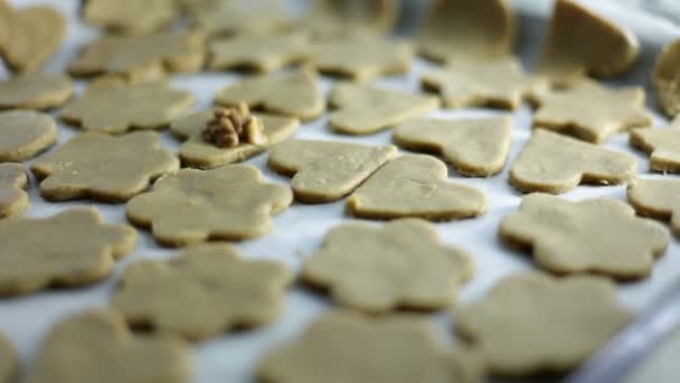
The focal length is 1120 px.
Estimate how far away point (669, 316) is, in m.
0.363
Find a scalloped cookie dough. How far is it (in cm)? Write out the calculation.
Pixel: (541, 333)
Endpoints: (459, 333), (631, 313)
Apparent size = √((631 − 459)² + (333 − 313)²) = 173 px
Physical size ≈ 5.6 cm
Depth = focal length × physical size ÷ apparent size = 1120 × 5.6 ÷ 173 = 36.3 cm
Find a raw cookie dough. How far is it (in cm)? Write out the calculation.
Pixel: (201, 291)
Endpoints: (112, 298), (291, 280)
Apparent size = √((291 − 112)² + (298 − 280)²) = 180 px
Physical size ≈ 6.1 cm
Depth = focal length × physical size ÷ apparent size = 1120 × 6.1 ÷ 180 = 38.0 cm
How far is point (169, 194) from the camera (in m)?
0.440
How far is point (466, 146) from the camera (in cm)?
47.9
